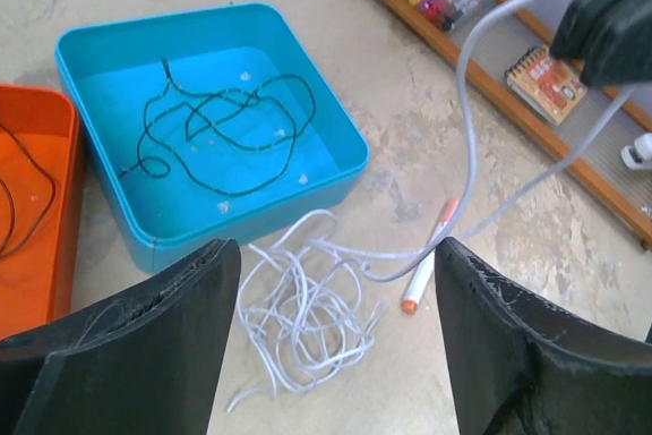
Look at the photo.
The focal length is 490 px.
<question>If someone accidentally deleted half the image and the part of the orange tray near (8,305) vanished, which half went, right or left?</question>
<answer>left</answer>
<question>The orange tray near (8,305) would end up on which side, left or right, if the picture were turned through 180°?</question>
<answer>right</answer>
